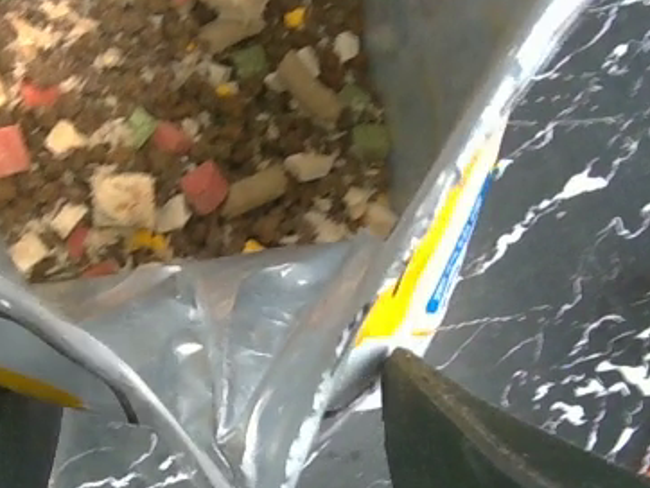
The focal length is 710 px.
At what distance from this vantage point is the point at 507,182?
426mm

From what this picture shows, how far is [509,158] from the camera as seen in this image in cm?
42.6

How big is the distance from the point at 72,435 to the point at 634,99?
38.0cm

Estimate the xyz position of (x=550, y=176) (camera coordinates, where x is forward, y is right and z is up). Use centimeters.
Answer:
(43.6, 13.0, 3.9)

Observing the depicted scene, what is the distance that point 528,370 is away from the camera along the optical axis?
1.416ft

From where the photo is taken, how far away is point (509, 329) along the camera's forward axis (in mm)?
427

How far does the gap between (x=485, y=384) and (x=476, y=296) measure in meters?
0.052

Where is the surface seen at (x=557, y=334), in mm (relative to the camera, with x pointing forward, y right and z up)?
(438, 136, -54)

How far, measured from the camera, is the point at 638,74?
45.5 centimetres

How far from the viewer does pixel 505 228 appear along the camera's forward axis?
0.426 m

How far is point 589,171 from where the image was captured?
444mm

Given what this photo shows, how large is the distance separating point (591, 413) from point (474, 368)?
0.084 meters

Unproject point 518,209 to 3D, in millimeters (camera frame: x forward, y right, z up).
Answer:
(429, 110, 20)

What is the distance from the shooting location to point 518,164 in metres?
0.428

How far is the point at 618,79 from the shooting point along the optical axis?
45.1 cm

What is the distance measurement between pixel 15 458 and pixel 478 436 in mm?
69

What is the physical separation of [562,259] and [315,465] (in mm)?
191
